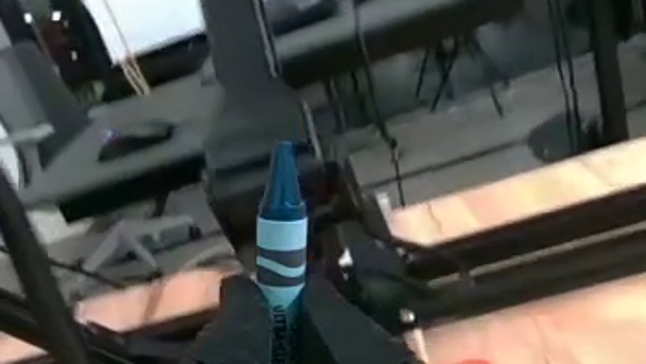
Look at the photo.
<question>Estimate the real-world distance between the surface at 222,182 and the surface at 155,167. In centimetres, please. Format: JSON</question>
<answer>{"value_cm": 46.2}</answer>
<question>Straight-line distance, the surface at 185,327 to the surface at 622,122 in centimetres? Format: JSON</question>
<answer>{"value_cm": 234.7}</answer>
<question>Need to know if the surface at 222,182 is further from the camera than the surface at 185,327. Format: JSON</question>
<answer>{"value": false}</answer>
